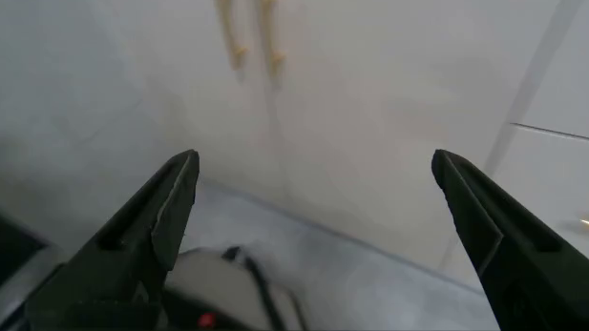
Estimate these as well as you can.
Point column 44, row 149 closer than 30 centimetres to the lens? No.
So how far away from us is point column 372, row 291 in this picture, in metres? 0.795
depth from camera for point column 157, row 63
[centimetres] 75.3
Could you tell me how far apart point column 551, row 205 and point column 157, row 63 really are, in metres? 0.850
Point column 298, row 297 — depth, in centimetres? 80.5
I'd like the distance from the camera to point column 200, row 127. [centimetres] 87.2
